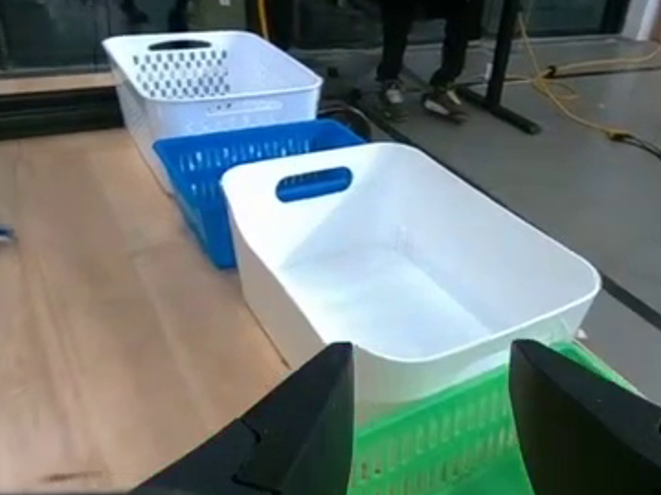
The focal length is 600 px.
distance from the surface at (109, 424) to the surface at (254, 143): 0.263 metres.
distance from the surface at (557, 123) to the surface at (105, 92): 2.993 metres.
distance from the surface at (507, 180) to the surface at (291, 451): 2.647 metres.
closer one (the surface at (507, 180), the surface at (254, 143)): The surface at (254, 143).
